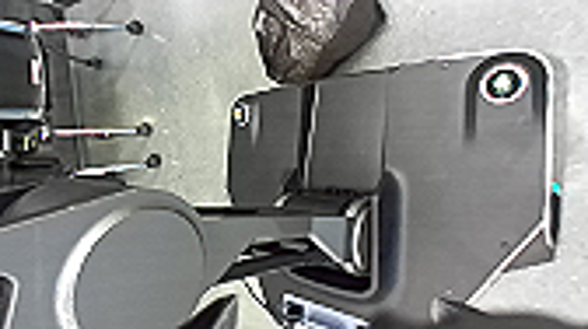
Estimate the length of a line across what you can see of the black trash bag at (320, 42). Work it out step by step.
Actual span ~ 26.5 cm
Edges: (260, 42), (362, 42)
Span in pixels = 362 - 260 = 102 px
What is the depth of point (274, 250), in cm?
44.1
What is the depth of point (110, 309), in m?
0.223
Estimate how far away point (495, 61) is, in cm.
46.0
